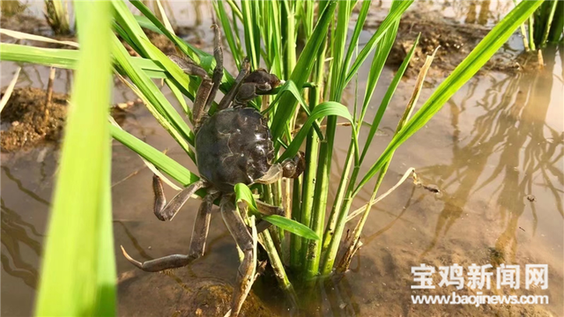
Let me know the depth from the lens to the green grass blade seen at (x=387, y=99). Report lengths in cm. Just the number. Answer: 34.4
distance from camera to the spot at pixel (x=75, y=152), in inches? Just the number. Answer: 5.7
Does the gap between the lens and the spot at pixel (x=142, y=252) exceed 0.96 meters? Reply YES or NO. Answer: NO
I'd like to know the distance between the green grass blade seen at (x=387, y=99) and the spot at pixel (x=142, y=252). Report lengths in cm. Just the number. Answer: 28.9
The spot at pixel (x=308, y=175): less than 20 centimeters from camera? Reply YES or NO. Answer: NO
